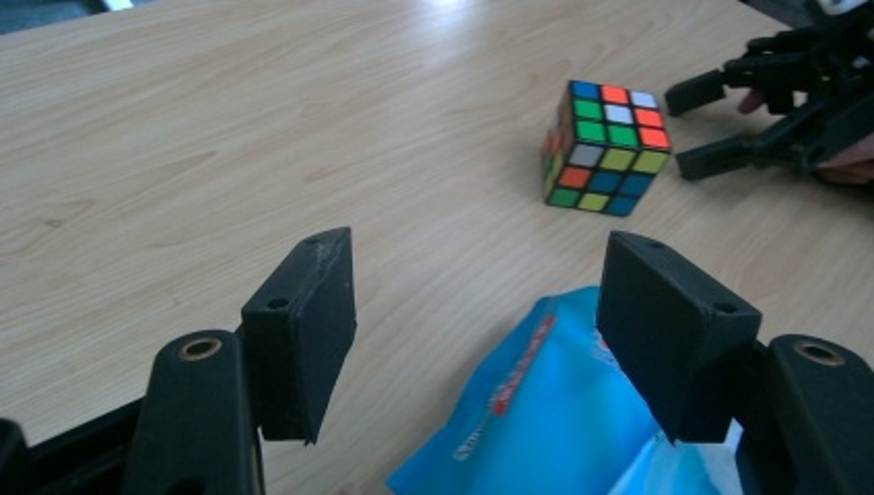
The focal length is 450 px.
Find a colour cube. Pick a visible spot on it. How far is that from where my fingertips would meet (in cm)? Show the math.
Where the fingertips would meet: pixel (475, 277), depth ≈ 11.4 cm
Colour cube: pixel (609, 143), depth ≈ 24.6 cm
Ahead = object depth - fingertip depth = 24.6 - 11.4 = 13.2 cm
Right of the fingertips ≈ 8.5 cm
Down from the fingertips ≈ -6.5 cm
Total distance = √(ahead² + right² + down²) = √(13.2² + 8.5² + (-6.5)²) = 17.0 cm
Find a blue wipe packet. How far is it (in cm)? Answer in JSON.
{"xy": [551, 430], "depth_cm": 14.2}
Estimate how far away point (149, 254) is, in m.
0.24
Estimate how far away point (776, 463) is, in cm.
6.1
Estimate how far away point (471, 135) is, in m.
0.32
